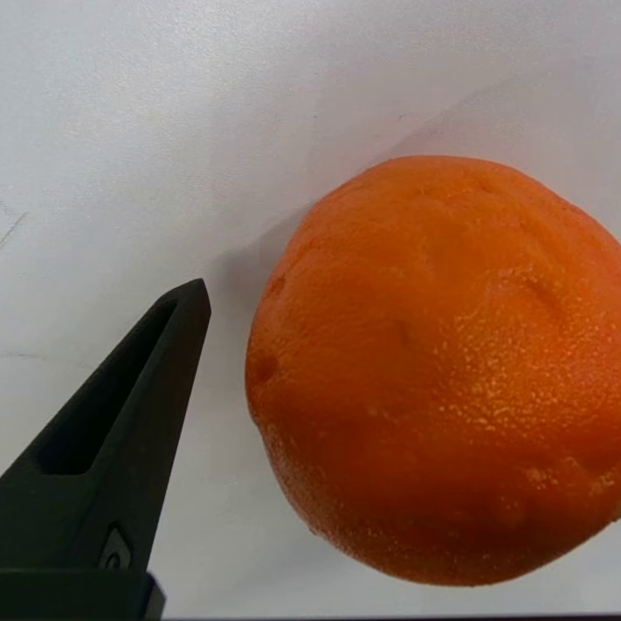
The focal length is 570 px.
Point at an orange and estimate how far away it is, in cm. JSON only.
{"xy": [457, 354], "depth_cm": 7.3}
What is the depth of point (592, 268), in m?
0.081
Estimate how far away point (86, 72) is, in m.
0.116
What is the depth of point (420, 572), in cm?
7.6
